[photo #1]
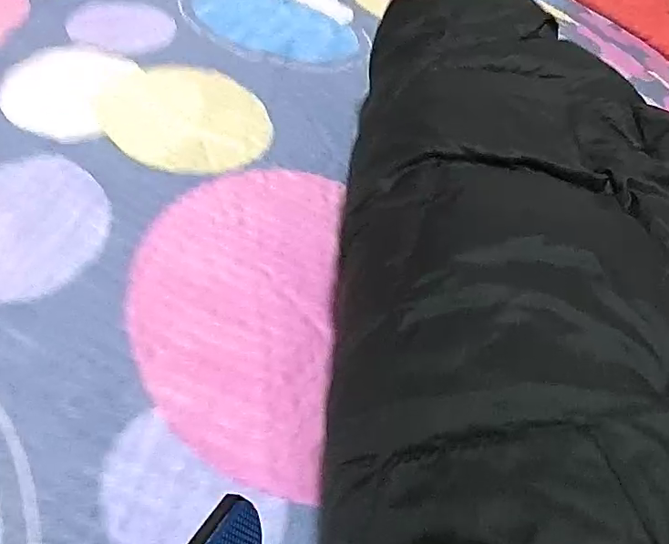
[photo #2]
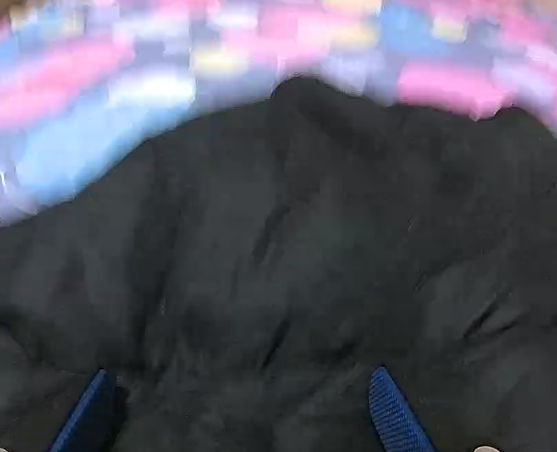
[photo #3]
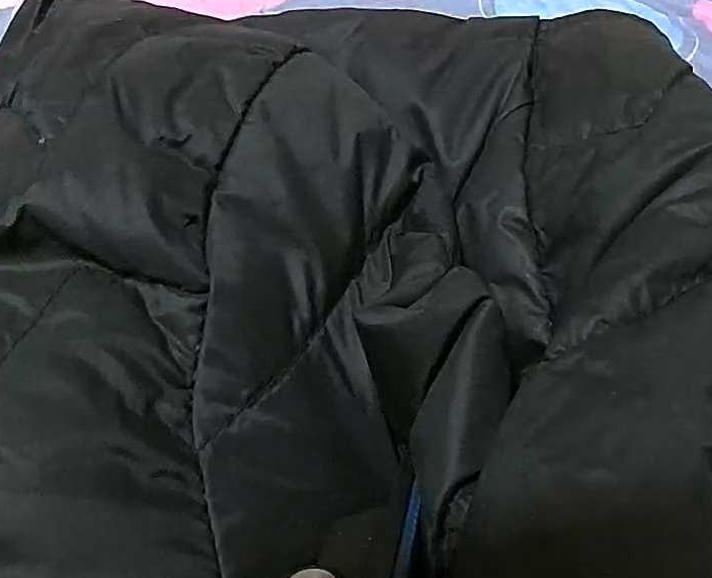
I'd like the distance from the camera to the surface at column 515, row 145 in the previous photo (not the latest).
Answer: 9.4 inches
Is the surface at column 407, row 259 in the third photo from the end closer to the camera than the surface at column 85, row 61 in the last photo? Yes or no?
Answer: yes
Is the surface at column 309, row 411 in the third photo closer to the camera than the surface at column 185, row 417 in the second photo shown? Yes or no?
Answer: no
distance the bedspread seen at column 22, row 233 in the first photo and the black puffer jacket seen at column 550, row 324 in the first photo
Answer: 7.6 inches
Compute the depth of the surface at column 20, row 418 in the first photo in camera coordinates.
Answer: 6.1 inches
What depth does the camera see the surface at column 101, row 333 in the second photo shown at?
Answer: 4.7 inches
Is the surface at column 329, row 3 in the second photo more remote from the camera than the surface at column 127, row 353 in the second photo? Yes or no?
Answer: yes
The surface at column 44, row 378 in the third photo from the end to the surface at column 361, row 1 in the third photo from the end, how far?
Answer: 18.7 inches
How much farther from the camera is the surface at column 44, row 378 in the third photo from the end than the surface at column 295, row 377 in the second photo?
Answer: 1.8 inches
